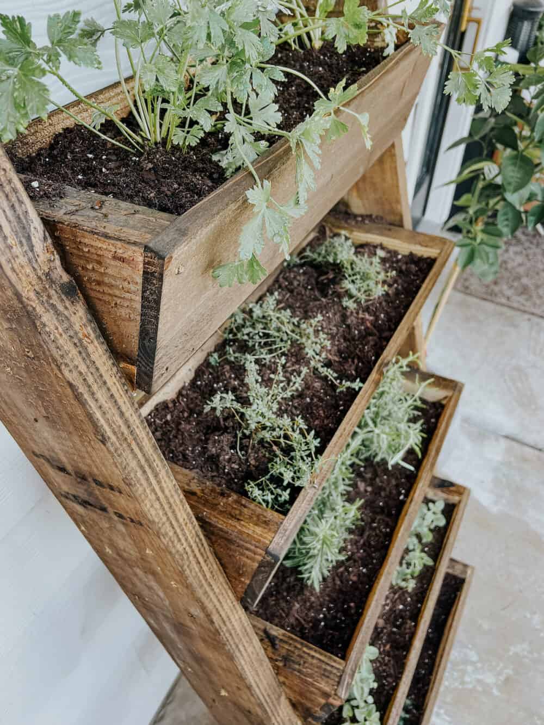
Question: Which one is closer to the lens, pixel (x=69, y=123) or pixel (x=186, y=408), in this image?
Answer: pixel (x=69, y=123)

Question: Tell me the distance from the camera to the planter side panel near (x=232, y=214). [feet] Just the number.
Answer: 3.9

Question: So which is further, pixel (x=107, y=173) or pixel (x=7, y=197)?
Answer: pixel (x=107, y=173)

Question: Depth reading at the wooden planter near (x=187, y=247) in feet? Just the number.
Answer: 3.6

